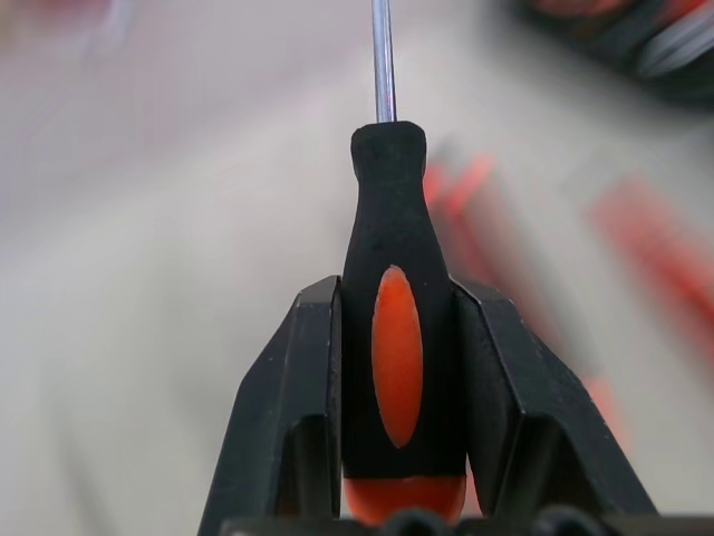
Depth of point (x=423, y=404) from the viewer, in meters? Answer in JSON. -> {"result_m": 0.073}
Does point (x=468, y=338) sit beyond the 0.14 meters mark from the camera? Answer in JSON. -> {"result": false}
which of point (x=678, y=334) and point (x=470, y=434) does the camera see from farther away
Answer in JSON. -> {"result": "point (x=678, y=334)"}
